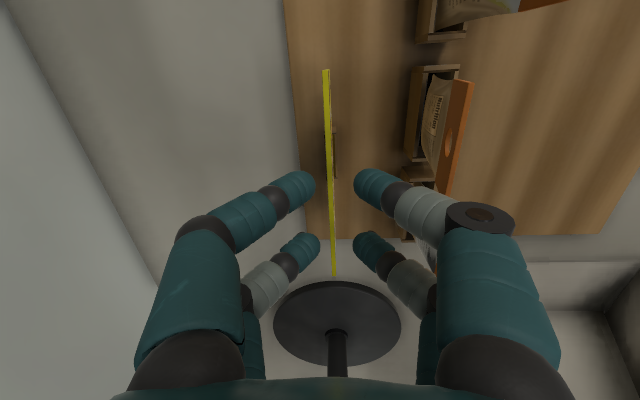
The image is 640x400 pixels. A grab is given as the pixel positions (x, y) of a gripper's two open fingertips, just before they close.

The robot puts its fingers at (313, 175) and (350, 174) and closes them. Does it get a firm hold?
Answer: Yes

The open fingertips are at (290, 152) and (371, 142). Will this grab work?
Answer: Yes

